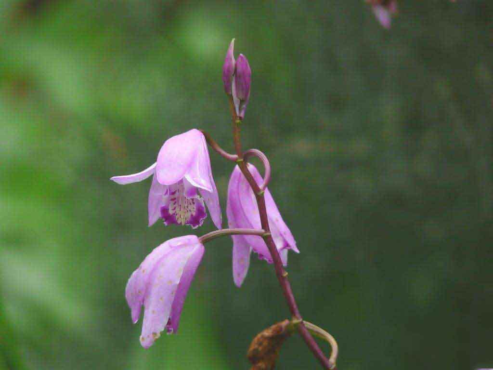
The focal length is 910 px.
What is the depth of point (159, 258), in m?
0.240
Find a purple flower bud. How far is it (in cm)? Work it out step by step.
Position in the image: (228, 68)
Endpoints: (226, 93), (233, 38)
Size in the image = √((233 - 226)² + (93 - 38)²) = 55 px
Real size ≈ 1.4 cm
Depth = focal length · real size / size in the image = 910 · 1.4 / 55 = 23.2 cm
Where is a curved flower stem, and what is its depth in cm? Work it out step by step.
Position in the image: (230, 232)
Endpoints: (199, 238), (264, 230)
Size in the image = √((264 - 199)² + (238 - 230)²) = 65 px
Real size ≈ 1.7 cm
Depth = focal length · real size / size in the image = 910 · 1.7 / 65 = 23.8 cm
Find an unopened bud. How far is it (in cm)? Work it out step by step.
Position in the image: (242, 85)
Endpoints: (240, 119), (242, 54)
Size in the image = √((242 - 240)² + (119 - 54)²) = 65 px
Real size ≈ 1.7 cm
Depth = focal length · real size / size in the image = 910 · 1.7 / 65 = 23.8 cm
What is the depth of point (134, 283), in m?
0.241
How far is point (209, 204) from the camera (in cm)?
24.4
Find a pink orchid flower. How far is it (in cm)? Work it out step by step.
Position in the image: (252, 219)
Endpoints: (237, 166), (261, 259)
Size in the image = √((261 - 237)² + (259 - 166)²) = 96 px
Real size ≈ 2.6 cm
Depth = focal length · real size / size in the image = 910 · 2.6 / 96 = 24.6 cm
